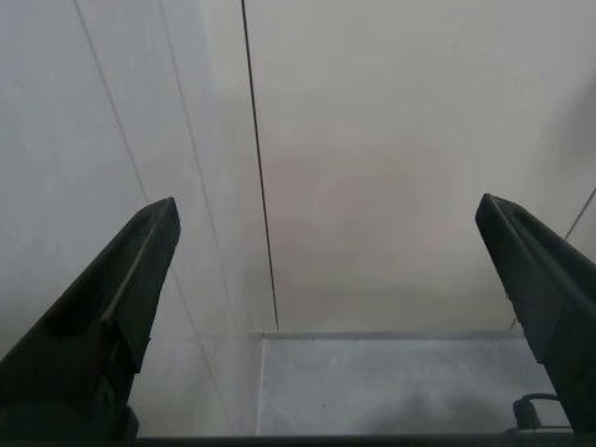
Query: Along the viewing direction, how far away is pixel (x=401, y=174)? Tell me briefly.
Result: 0.510 meters or so.
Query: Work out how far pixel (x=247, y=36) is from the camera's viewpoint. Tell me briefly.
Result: I'd estimate 0.398 meters.
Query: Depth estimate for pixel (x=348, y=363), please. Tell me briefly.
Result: 0.735 meters from the camera.
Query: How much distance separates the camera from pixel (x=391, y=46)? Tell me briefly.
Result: 0.405 meters from the camera.
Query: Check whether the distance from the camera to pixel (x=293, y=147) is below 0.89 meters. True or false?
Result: true
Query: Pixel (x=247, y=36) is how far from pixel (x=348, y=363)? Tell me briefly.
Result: About 0.572 meters, straight-line.
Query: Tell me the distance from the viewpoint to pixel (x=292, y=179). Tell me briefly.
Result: About 0.516 meters.
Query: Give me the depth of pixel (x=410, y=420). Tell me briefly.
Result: 0.668 meters.
